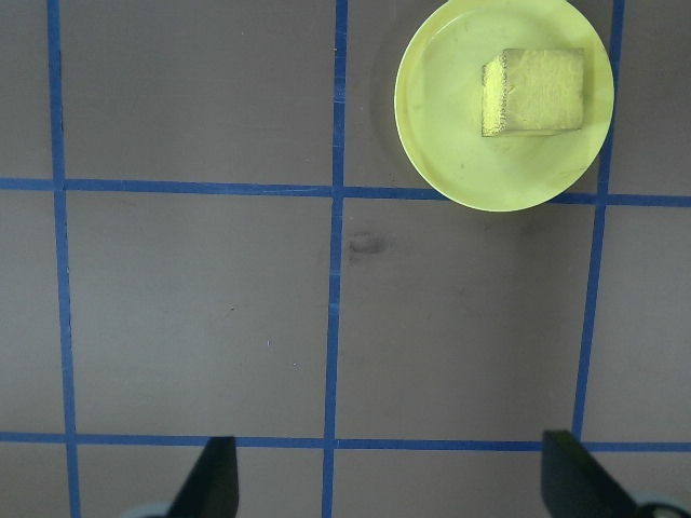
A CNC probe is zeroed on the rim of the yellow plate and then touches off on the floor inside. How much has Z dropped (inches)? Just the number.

0.7

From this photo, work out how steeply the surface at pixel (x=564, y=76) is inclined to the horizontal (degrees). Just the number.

3

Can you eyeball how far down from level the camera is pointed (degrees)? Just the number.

81

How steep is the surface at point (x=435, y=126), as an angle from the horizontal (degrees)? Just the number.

2

